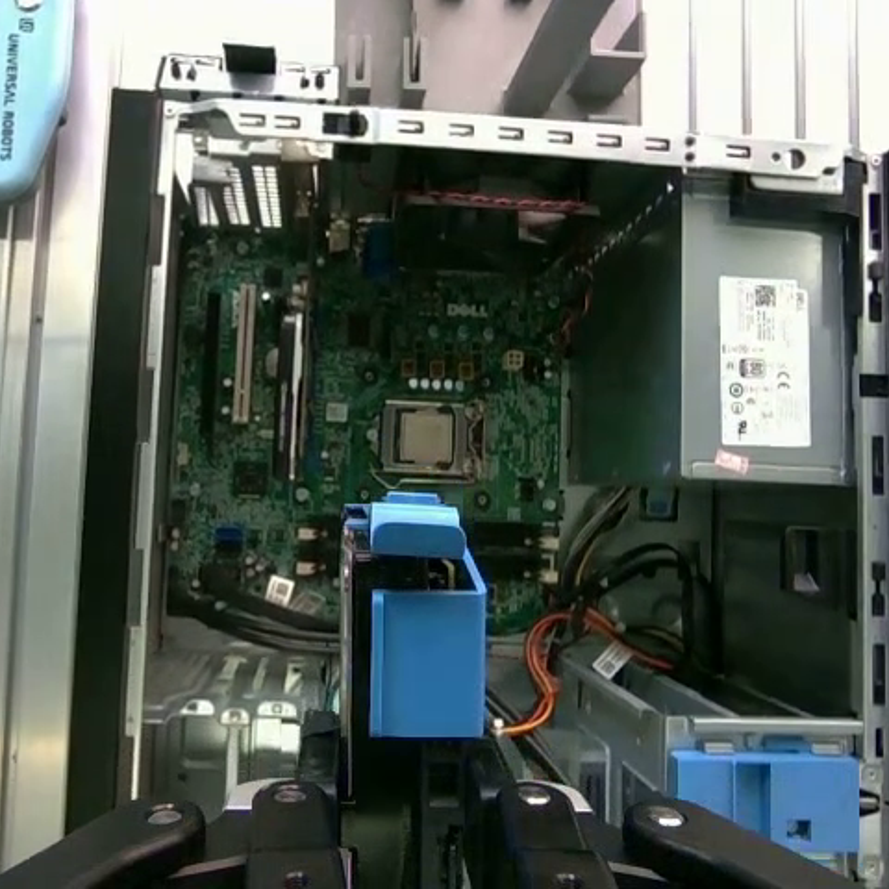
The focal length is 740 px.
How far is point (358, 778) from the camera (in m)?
0.13
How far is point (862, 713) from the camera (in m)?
0.32
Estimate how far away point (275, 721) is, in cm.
31.3
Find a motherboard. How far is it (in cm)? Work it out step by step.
Pixel: (345, 378)
Opposite edges: (177, 418), (560, 433)
Size in pixels = √((560 − 177)² + (433 − 418)²) = 383 px
Real size ≈ 24.2 cm
Depth = focal length × real size ÷ size in pixels = 740 × 24.2 ÷ 383 = 46.8 cm
